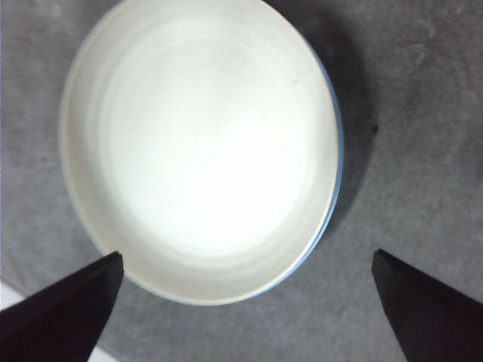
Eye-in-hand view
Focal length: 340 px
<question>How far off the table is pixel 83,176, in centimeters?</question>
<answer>2.1 cm</answer>
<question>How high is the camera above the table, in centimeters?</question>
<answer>21.2 cm</answer>
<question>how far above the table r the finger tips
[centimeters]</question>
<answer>10.6 cm</answer>
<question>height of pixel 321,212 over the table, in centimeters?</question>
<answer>1.9 cm</answer>
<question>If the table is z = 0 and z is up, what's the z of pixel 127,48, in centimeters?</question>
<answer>2.1 cm</answer>
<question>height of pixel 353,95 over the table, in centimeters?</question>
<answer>0.0 cm</answer>
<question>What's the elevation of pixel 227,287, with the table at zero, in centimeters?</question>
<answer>1.8 cm</answer>
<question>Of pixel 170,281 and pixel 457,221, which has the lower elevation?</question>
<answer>pixel 457,221</answer>
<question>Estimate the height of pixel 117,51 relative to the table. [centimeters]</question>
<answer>2.1 cm</answer>
